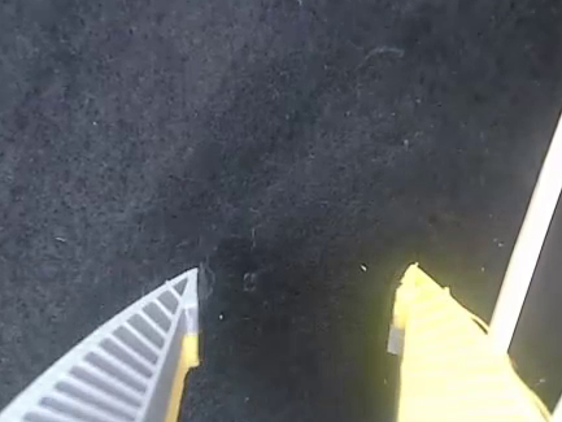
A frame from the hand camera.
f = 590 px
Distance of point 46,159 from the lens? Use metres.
The distance between the lens and point 46,159 is 0.133 metres.

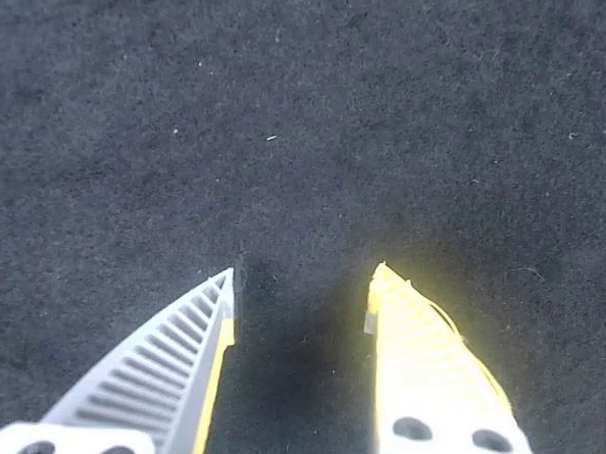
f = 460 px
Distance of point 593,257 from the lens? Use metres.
The distance between the lens and point 593,257 is 0.157 metres.

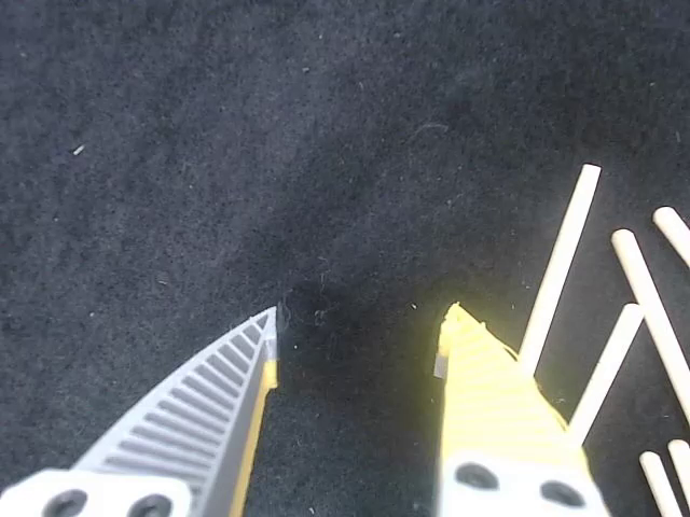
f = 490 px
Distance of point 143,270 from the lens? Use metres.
The distance between the lens and point 143,270 is 0.137 metres.

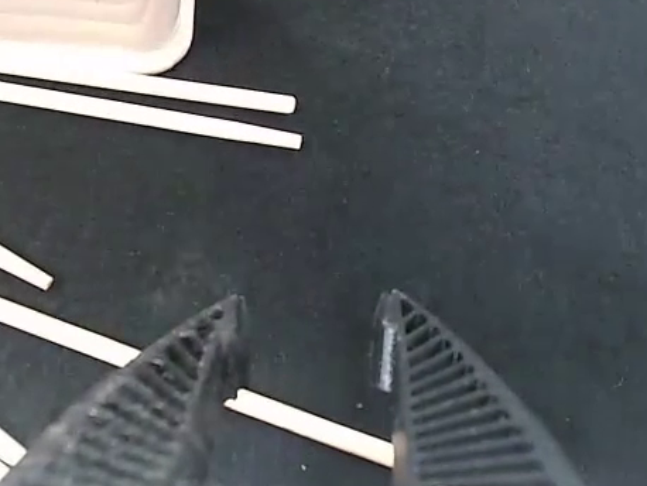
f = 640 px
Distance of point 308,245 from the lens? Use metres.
The distance between the lens and point 308,245 is 0.201 metres.

